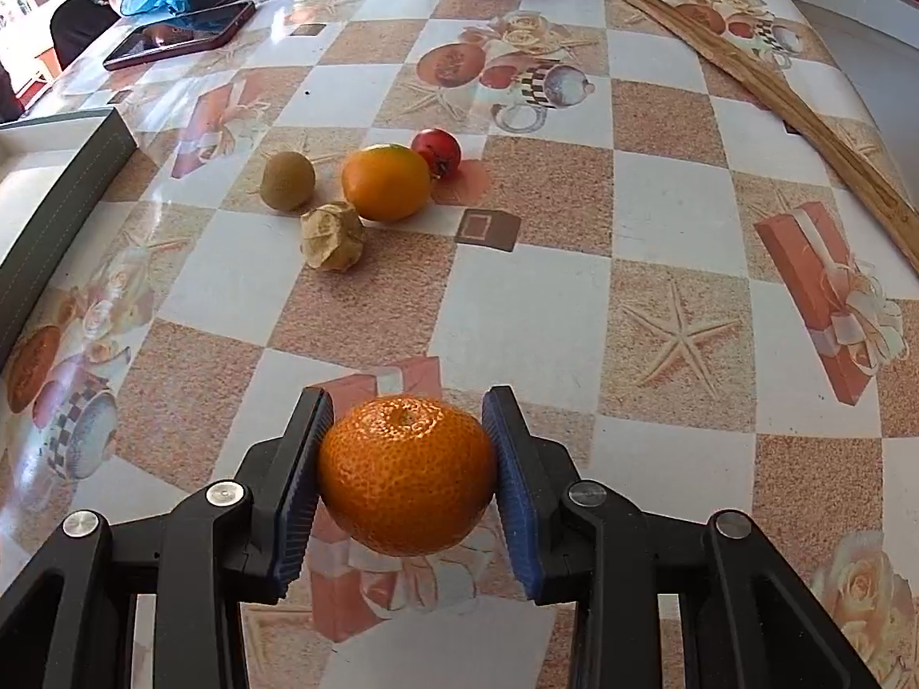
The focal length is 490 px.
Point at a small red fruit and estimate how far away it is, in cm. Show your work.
Position in the image: (439, 146)
Edge pixels: (423, 130), (455, 170)
Size in pixels = sqrt((455 - 423)^2 + (170 - 130)^2) = 51 px
True size: about 2.3 cm
Distance = focal length * true size / size in pixels = 490 * 2.3 / 51 = 22.1 cm
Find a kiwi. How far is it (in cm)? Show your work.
Position in the image: (288, 179)
Edge pixels: (282, 210), (293, 152)
Size in pixels = sqrt((293 - 282)^2 + (210 - 152)^2) = 59 px
True size: about 2.7 cm
Distance = focal length * true size / size in pixels = 490 * 2.7 / 59 = 22.4 cm
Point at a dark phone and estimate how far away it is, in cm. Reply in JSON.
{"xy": [199, 31], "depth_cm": 38.4}
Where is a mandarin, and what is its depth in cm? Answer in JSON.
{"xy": [408, 465], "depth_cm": 8.6}
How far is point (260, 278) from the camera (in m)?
0.21
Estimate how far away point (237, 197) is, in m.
0.24
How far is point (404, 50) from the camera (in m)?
0.30
